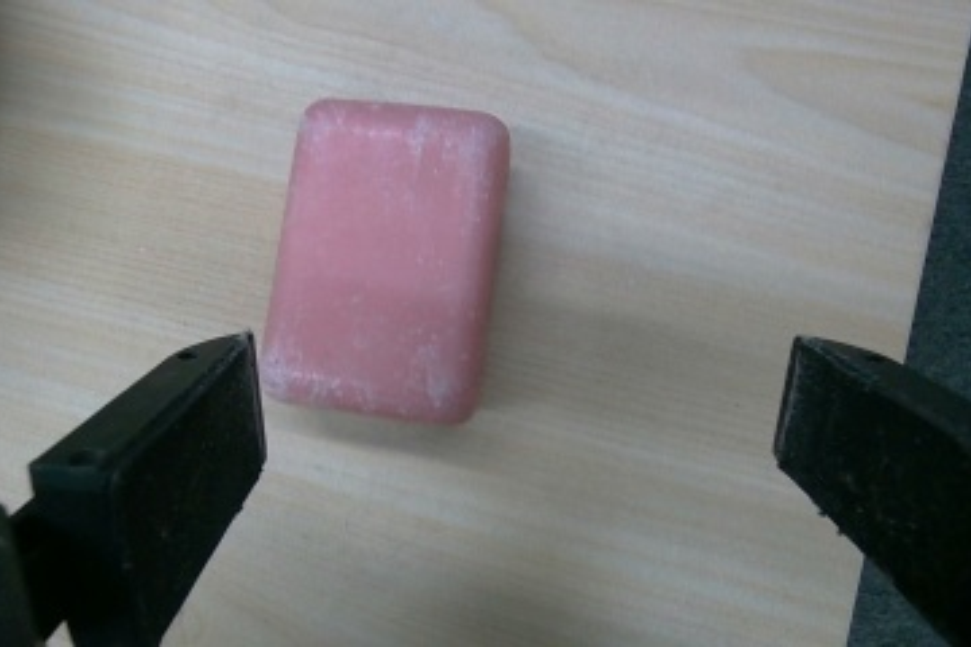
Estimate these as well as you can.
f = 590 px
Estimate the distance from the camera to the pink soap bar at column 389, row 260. 14 centimetres
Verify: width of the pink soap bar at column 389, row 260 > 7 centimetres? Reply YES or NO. NO
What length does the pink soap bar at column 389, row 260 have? 7 centimetres
